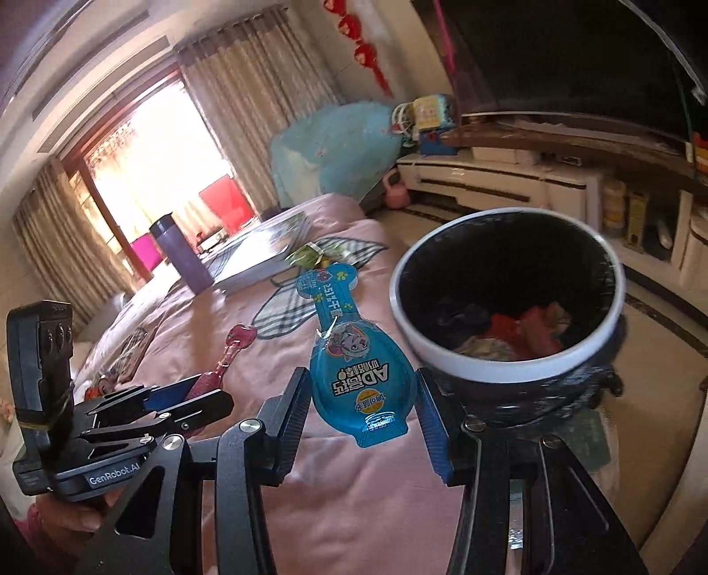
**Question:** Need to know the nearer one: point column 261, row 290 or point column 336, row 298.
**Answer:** Point column 336, row 298

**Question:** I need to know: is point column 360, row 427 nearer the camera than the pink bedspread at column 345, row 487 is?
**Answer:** Yes

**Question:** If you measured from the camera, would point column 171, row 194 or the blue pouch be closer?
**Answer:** The blue pouch

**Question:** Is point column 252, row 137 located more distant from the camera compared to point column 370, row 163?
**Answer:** Yes

